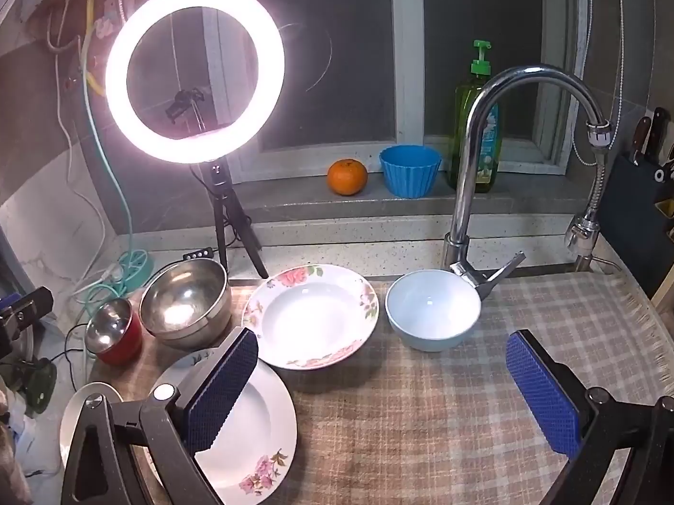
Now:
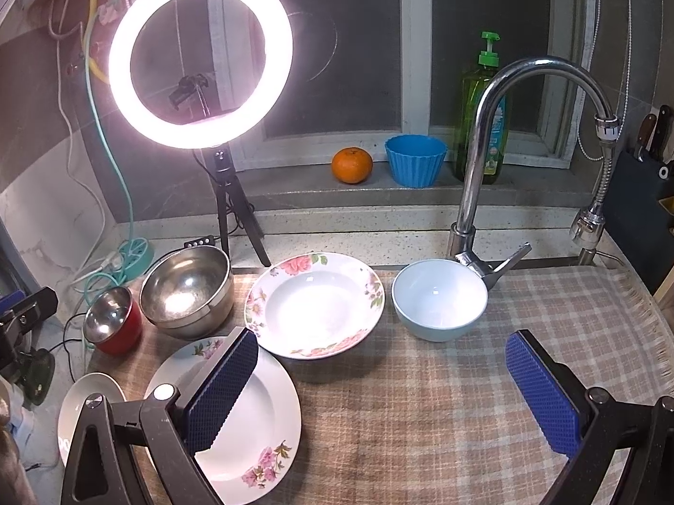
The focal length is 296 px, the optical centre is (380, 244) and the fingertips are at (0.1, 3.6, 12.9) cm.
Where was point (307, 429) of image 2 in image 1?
[303, 438]
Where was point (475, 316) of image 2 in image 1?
[469, 326]
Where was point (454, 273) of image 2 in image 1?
[448, 284]
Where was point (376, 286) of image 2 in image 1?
[371, 297]
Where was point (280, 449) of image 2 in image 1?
[277, 457]
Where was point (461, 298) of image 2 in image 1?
[455, 308]
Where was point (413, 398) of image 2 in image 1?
[408, 407]
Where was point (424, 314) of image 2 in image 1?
[418, 324]
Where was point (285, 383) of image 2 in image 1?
[281, 394]
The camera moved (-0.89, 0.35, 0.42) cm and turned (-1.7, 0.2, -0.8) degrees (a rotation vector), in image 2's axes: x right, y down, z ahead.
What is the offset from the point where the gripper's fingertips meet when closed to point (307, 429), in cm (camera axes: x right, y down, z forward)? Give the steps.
In image 1: (303, 438)
Lens distortion: too large to triangulate
Estimated depth ≈ 25.8 cm
Right of the camera ≈ -7.7 cm
Down from the camera ≈ 19.3 cm
From the fingertips = (right, down, depth) - fingertips = (-7.7, 19.3, 25.8) - (0.1, 3.6, 12.9) = (-7.8, 15.7, 12.9) cm
Between the fingers? no
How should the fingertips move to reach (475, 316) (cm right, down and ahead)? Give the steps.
In image 1: (469, 326)
Lens distortion: small
Corrected for the turn = (469, 326) rotated by (1.7, -0.2, 0.8) degrees = (466, 318)
Disparity in x = 466 - 475 = -9 px, too small to triangulate
Estimated depth ≈ 30.2 cm
Right of the camera ≈ 10.2 cm
Down from the camera ≈ 7.8 cm
From the fingertips = (right, down, depth) - fingertips = (10.2, 7.8, 30.2) - (0.1, 3.6, 12.9) = (10.1, 4.2, 17.3) cm
Between the fingers? no
